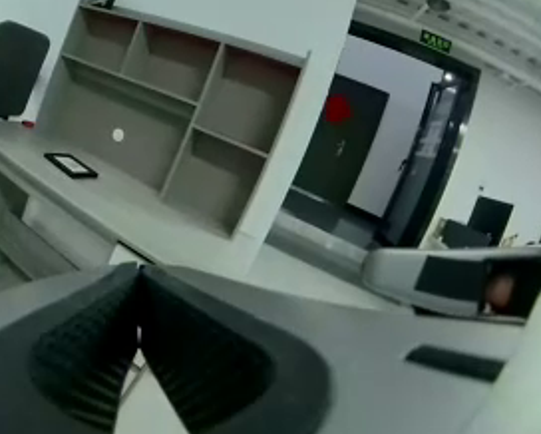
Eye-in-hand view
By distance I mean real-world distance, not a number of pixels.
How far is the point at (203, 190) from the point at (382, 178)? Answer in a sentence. It's about 3.865 m.
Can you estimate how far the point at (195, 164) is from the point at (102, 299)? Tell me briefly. Approximately 0.988 m.
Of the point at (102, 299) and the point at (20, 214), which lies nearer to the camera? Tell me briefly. Should be the point at (102, 299).
